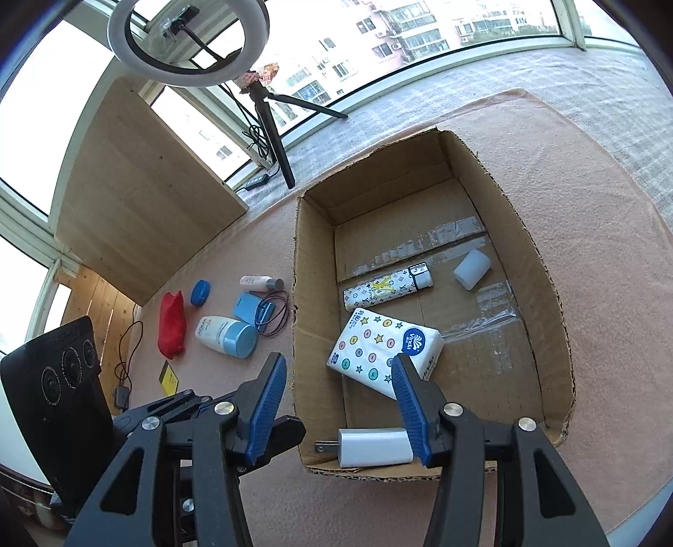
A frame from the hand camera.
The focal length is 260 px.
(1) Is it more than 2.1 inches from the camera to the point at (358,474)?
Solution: Yes
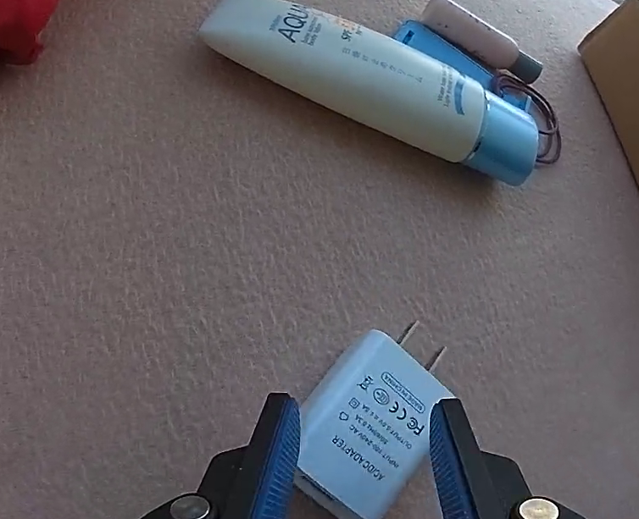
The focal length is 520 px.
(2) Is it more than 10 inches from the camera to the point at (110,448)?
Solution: No
